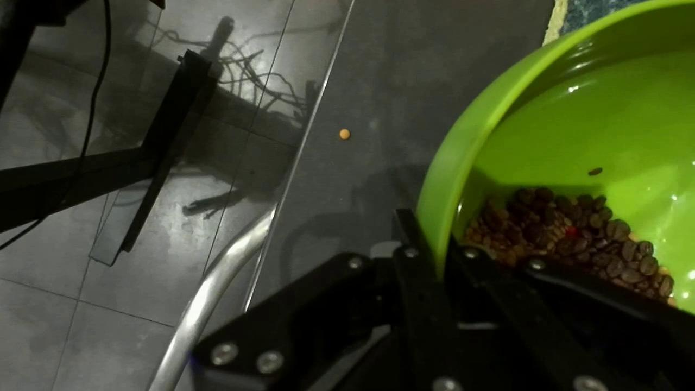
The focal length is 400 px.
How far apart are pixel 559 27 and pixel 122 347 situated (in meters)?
1.282

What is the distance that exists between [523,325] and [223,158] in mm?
1065

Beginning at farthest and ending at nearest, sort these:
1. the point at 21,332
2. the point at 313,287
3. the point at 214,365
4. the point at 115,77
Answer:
1. the point at 21,332
2. the point at 115,77
3. the point at 313,287
4. the point at 214,365

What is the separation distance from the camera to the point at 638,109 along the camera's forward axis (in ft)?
0.641

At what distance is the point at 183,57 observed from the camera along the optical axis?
0.949 meters

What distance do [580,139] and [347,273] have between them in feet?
0.516

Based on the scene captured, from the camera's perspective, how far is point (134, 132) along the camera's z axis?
3.410 feet

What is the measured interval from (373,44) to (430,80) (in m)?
0.040

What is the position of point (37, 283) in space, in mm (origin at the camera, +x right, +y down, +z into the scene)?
(-838, 237, 1075)

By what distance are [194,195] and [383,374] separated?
1089mm

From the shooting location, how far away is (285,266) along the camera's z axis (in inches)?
9.91

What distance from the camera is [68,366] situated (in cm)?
111.5

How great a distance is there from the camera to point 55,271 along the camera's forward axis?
1.074 m

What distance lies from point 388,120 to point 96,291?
1.152 metres

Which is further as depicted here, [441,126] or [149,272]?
[149,272]

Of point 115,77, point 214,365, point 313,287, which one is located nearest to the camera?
point 214,365

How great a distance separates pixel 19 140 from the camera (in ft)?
3.342

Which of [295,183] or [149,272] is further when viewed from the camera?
[149,272]

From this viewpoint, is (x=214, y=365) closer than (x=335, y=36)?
Yes

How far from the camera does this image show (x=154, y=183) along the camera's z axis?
1.018 metres

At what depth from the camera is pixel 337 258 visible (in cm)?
12.2

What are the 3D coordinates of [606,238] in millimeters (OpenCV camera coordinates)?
(141, 23, 218)

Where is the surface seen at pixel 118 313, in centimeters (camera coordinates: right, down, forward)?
(-63.7, 32.7, 110.8)
